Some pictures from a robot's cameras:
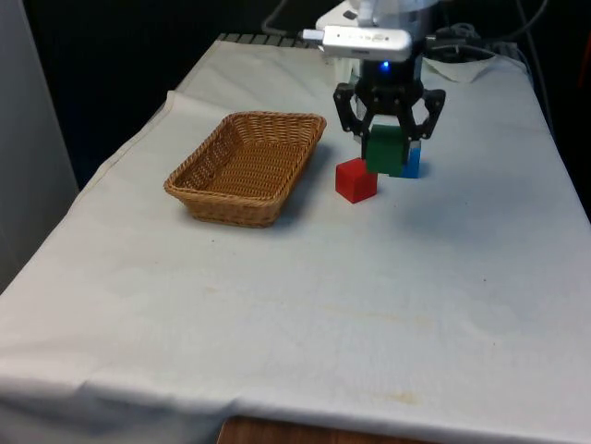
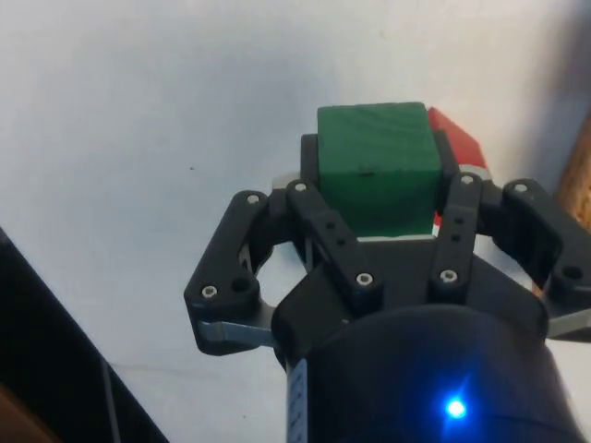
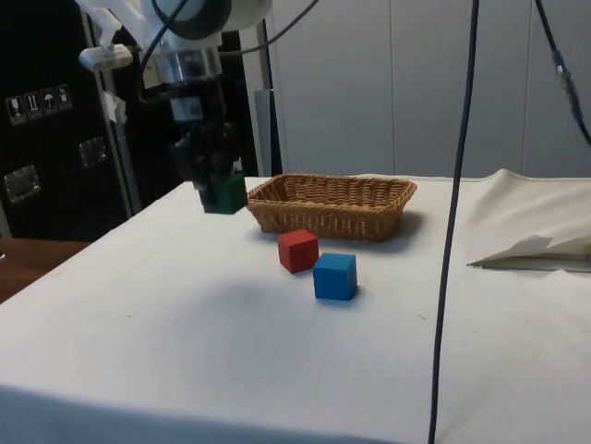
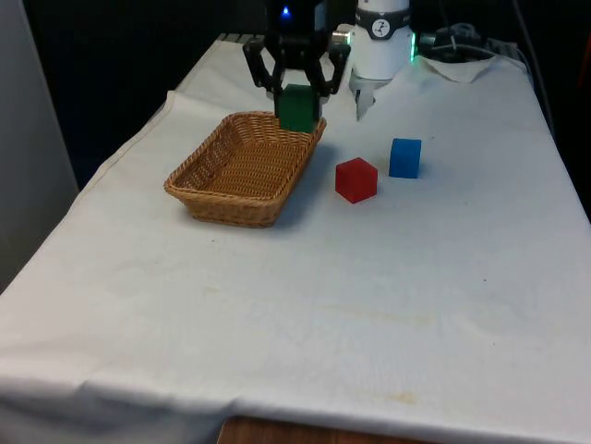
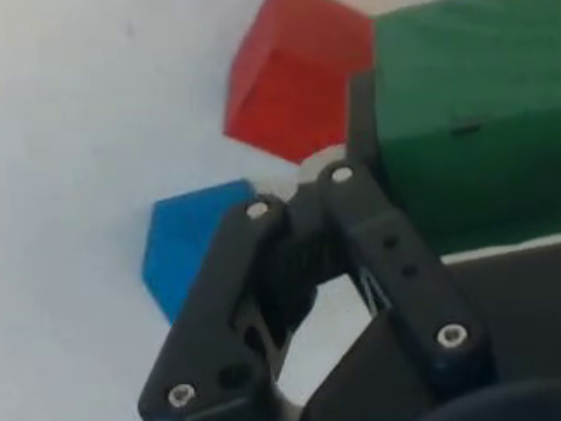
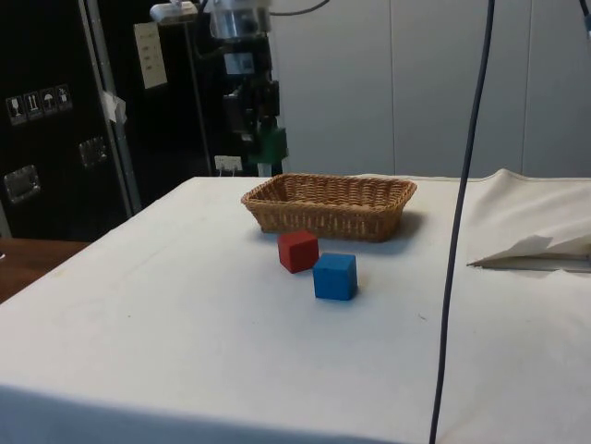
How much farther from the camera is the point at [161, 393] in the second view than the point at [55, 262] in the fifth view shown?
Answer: 139 mm
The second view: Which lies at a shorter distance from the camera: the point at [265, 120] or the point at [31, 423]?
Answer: the point at [265, 120]
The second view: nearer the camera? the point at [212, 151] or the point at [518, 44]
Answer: the point at [518, 44]
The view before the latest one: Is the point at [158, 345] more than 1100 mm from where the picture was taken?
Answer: nope
